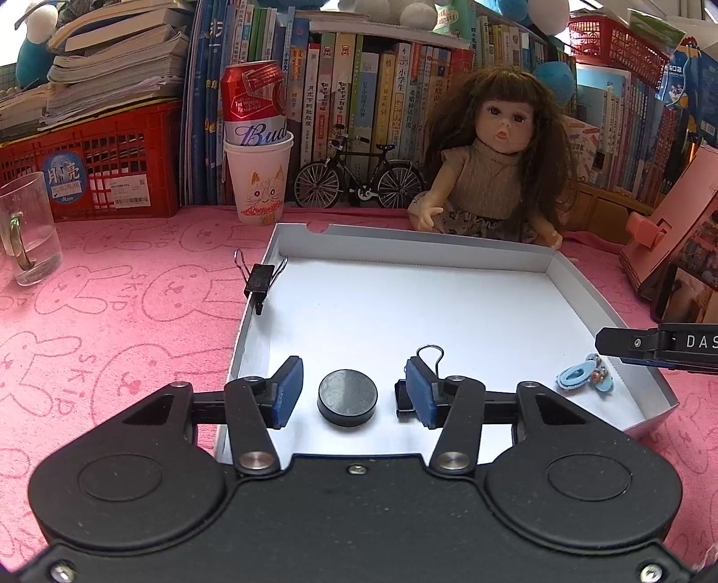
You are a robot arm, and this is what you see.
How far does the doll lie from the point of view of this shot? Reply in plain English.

The distance from the camera to the doll is 33.3 cm.

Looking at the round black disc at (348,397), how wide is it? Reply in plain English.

Width-wise, the round black disc at (348,397) comes in at 3.2 cm.

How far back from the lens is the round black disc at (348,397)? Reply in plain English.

The camera is separated from the round black disc at (348,397) by 17.5 cm.

